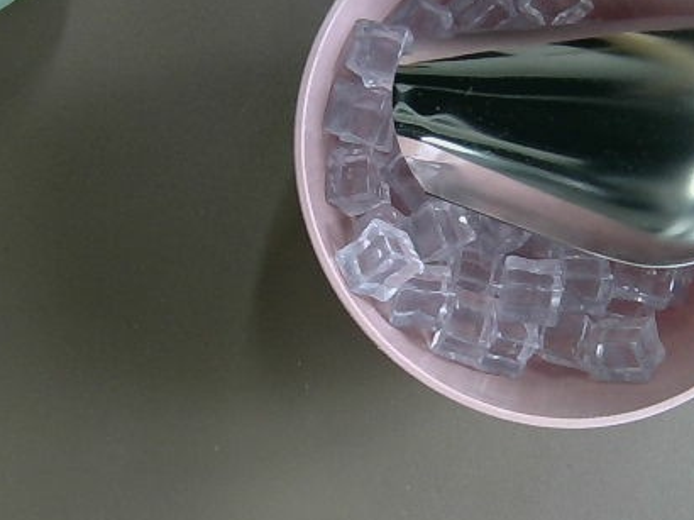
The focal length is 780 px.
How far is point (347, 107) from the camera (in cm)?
30.5
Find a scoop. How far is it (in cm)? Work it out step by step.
Pixel: (640, 144)
Edges: (656, 21), (670, 264)
Span in the image = √((670 - 656)² + (264 - 21)²) = 243 px
True span ≈ 8.9 cm
Depth = focal length × true span / span in the image = 780 × 8.9 / 243 = 28.6 cm
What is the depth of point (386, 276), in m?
0.302
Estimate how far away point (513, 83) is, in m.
0.283
